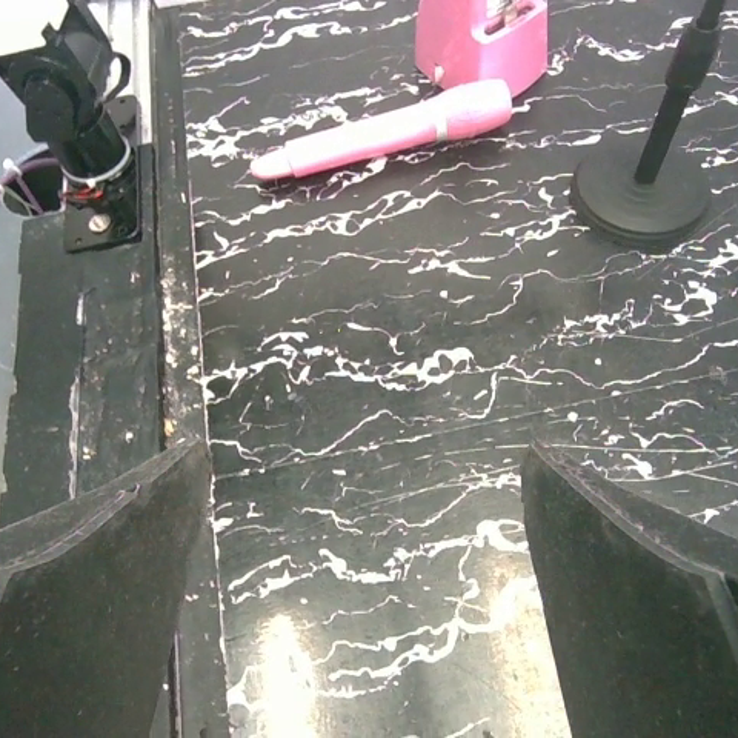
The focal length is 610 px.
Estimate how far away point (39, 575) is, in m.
0.073
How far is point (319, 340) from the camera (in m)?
0.468
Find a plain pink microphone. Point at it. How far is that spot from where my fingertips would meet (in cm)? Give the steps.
Where the fingertips would meet: at (362, 455), depth ≈ 14.9 cm
Plain pink microphone: at (471, 108), depth ≈ 51.8 cm
Ahead = object depth - fingertip depth = 51.8 - 14.9 = 36.9 cm
Right of the fingertips ≈ 9.0 cm
Down from the fingertips ≈ -25.0 cm
Total distance = √(ahead² + right² + down²) = √(36.9² + 9.0² + (-25.0)²) = 45.5 cm
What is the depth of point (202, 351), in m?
0.476
